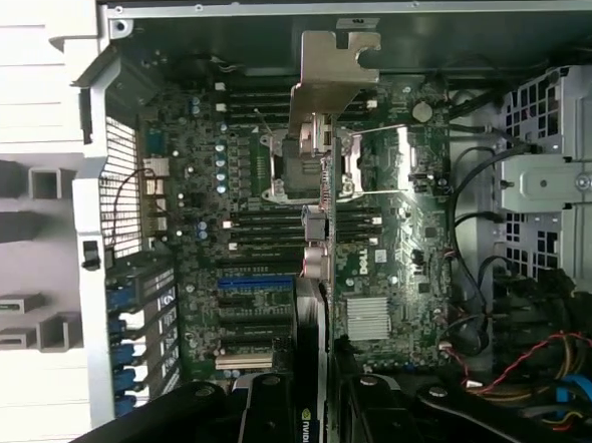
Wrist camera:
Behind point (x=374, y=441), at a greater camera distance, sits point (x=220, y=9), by 0.173 m.
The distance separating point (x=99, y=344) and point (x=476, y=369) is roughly 0.358 m.
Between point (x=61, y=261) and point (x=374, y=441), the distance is 0.428 m.
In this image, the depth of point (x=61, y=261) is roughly 0.415 m.
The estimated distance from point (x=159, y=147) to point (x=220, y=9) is 0.178 m.
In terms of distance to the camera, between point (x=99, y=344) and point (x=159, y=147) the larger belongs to point (x=159, y=147).
